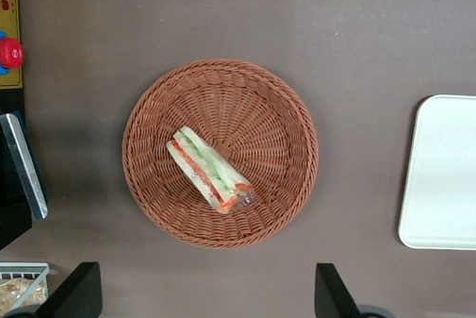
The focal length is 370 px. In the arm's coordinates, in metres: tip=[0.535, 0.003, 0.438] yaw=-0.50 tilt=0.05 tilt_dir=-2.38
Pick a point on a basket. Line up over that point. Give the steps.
Basket: at (263, 100)
Going straight down, the gripper lands at: (232, 128)
Offset right in the image ≈ 0.048 m
Offset up in the image ≈ 0.042 m
Image right, in the arm's axes = (cos(yaw), sin(yaw)) = (cos(-0.50), sin(-0.50)) = (0.878, -0.479)
Image up, in the arm's axes = (-sin(yaw), cos(yaw)) = (0.479, 0.878)
Move = offset right · image right + offset up · image up = 0.048 · (0.878, -0.479) + 0.042 · (0.479, 0.878) = (0.062, 0.014) m
New position = tip + move = (0.535, 0.003) + (0.062, 0.014) = (0.597, 0.017) m
Distance to move = √(0.062² + 0.014²) = 0.064 m
Lined up before moving (within 0.02 m)? 0.064 ≥ 0.02, so no
